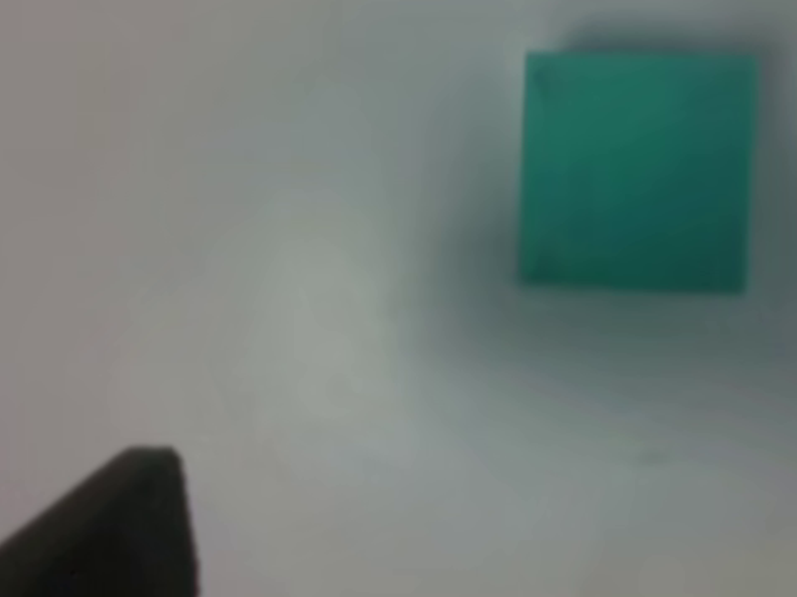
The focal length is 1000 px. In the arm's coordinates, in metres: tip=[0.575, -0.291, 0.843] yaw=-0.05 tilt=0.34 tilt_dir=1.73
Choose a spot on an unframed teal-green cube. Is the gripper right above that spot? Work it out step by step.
Unframed teal-green cube: pixel (635, 137)
Going straight down, the gripper lands at: (555, 349)
Error right in the image ~ 0.016 m
Error up in the image ~ 0.045 m
Image right, in the arm's axes = (cos(yaw), sin(yaw)) = (cos(-0.05), sin(-0.05)) = (0.999, -0.050)
Image up, in the arm's axes = (-sin(yaw), cos(yaw)) = (0.050, 0.999)
Move = error right * image right + error up * image up = 0.016 * (0.999, -0.050) + 0.045 * (0.050, 0.999) = (0.018, 0.044) m
New position = tip + move = (0.575, -0.291) + (0.018, 0.044) = (0.593, -0.247) m
Distance to move = sqrt(0.018**2 + 0.044**2) = 0.048 m
Lined up (within 0.02 m)? 0.048 >= 0.02, so no
